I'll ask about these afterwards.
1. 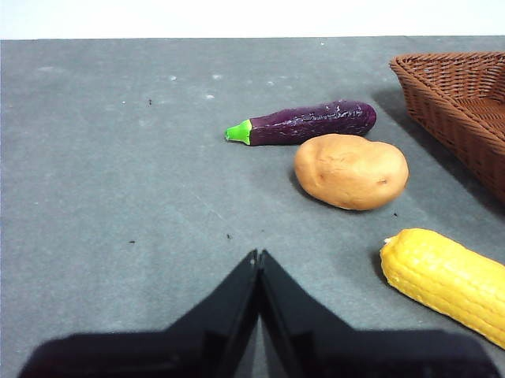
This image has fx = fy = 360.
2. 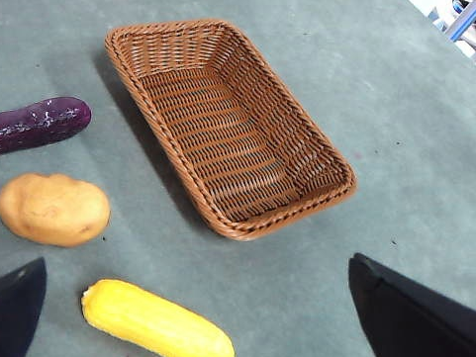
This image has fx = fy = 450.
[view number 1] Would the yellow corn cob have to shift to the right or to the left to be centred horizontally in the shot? left
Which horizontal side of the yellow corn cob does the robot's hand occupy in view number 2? right
